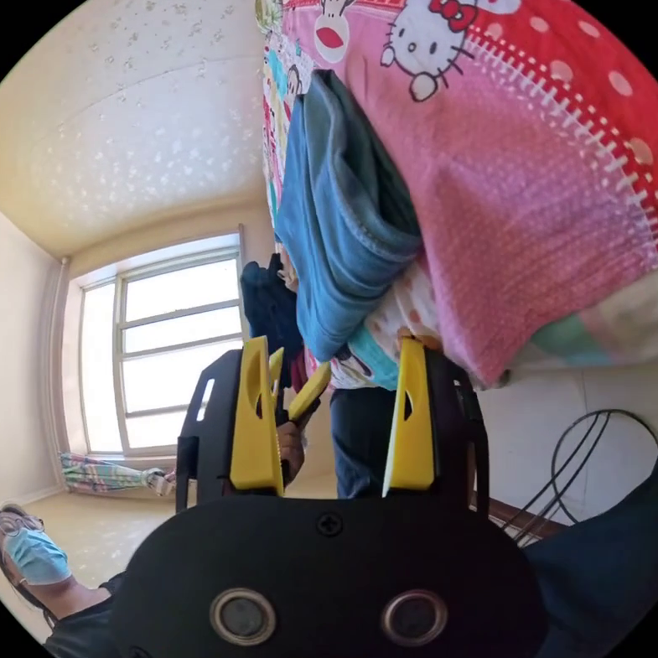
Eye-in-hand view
**Which of these is closer to the viewer: pixel (132, 451) or pixel (266, 322)?
Options: pixel (266, 322) | pixel (132, 451)**
pixel (266, 322)

**So how far away from us is pixel (247, 194) in this picture?
Options: 26.9 inches | 5.6 inches | 59.1 inches | 12.2 inches**
59.1 inches

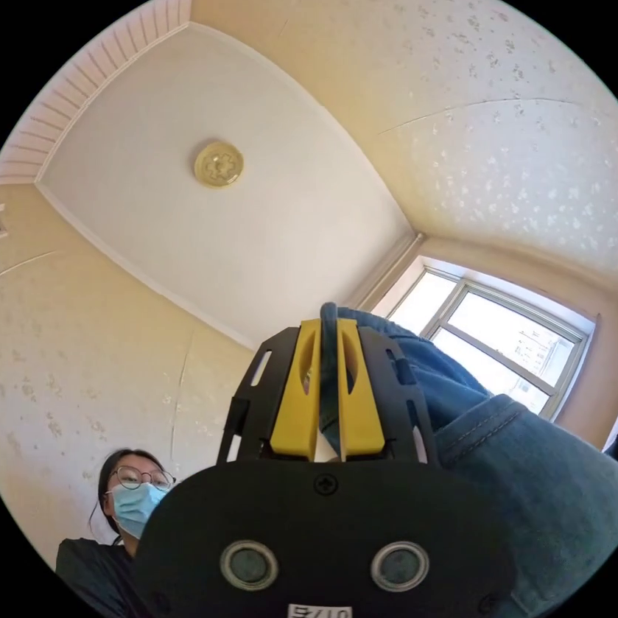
**Which of these is closer to the viewer: pixel (190, 247) or pixel (142, 383)?
Options: pixel (190, 247) | pixel (142, 383)**
pixel (142, 383)

**So how far away from us is pixel (158, 373) in this picture?
Options: 32.9 inches | 46.9 inches | 23.1 inches**
32.9 inches

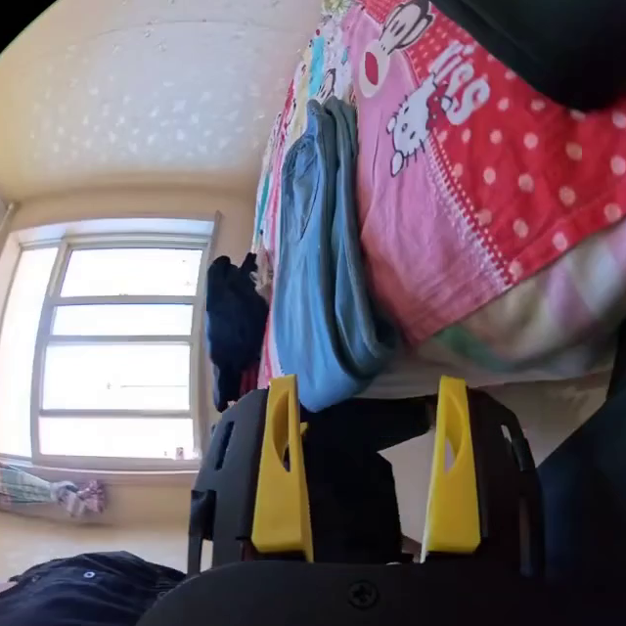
**Which of these is closer to the viewer: pixel (188, 409) or pixel (244, 327)?
Options: pixel (244, 327) | pixel (188, 409)**
pixel (244, 327)

**So how far away from us is pixel (159, 174) in this picture?
Options: 102.1 inches | 169.2 inches | 61.6 inches | 37.2 inches**
61.6 inches

